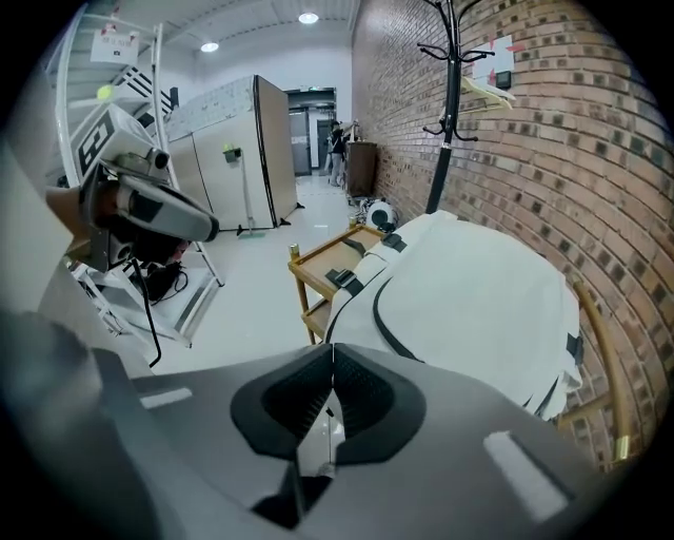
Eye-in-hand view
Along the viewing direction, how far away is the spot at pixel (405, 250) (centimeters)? 27.7 centimeters.
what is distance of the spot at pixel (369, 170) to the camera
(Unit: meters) 2.280 meters.
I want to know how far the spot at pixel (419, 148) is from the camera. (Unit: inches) 43.5 inches.
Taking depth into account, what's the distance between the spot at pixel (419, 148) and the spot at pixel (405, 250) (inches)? 56.8 inches.
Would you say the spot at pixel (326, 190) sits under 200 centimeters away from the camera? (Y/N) N.
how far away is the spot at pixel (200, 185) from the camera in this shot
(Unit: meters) 1.547 meters.
